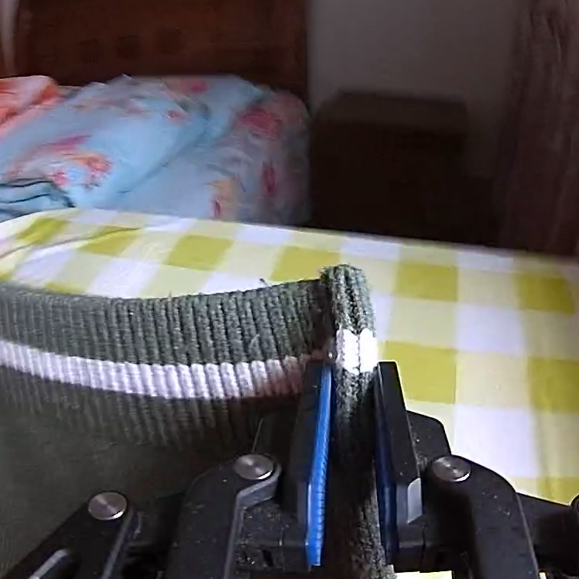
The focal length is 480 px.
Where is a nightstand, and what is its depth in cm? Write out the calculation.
Location: (392, 151)
Edge pixels: (310, 158), (471, 171)
Apparent span = sqrt((471 - 310)^2 + (171 - 158)^2) = 162 px
Actual span ≈ 52.7 cm
Distance = focal length * actual span / apparent span = 480 * 52.7 / 162 = 156.1 cm
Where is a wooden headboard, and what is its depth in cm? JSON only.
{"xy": [167, 11], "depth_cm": 161.1}
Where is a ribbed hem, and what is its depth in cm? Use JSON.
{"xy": [82, 337], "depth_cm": 14.1}
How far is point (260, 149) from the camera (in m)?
1.287
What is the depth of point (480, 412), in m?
0.306
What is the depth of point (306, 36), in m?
1.618
